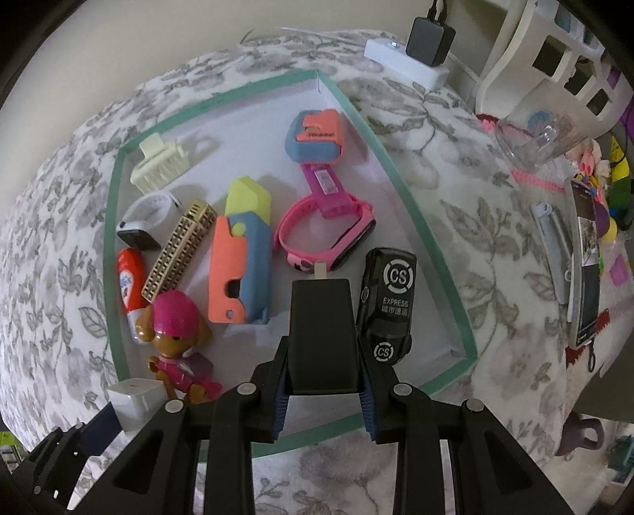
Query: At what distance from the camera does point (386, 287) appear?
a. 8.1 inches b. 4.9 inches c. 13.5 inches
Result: b
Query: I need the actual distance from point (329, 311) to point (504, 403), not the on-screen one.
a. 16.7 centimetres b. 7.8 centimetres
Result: a
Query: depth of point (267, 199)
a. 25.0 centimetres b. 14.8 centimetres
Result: b
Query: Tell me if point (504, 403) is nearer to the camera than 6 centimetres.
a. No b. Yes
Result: a
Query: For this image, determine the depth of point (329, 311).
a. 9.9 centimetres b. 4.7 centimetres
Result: a
